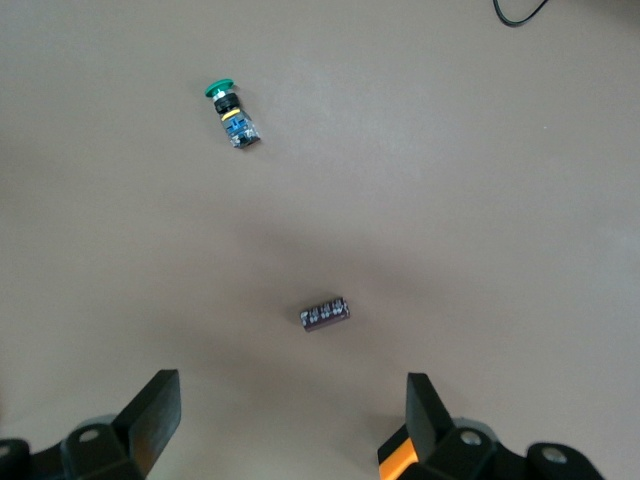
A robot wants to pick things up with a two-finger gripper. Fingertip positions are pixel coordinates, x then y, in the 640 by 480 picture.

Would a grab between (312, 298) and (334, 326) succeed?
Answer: Yes

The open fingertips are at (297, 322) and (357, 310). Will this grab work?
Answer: Yes

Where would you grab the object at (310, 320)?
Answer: [[319, 296], [331, 327]]

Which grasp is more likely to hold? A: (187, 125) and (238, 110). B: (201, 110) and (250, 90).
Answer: B

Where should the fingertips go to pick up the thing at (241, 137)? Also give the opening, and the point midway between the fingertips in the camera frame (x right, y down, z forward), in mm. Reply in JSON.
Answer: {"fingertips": [[217, 124], [253, 106]], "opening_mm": 50, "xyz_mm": [-109, -158, 483]}

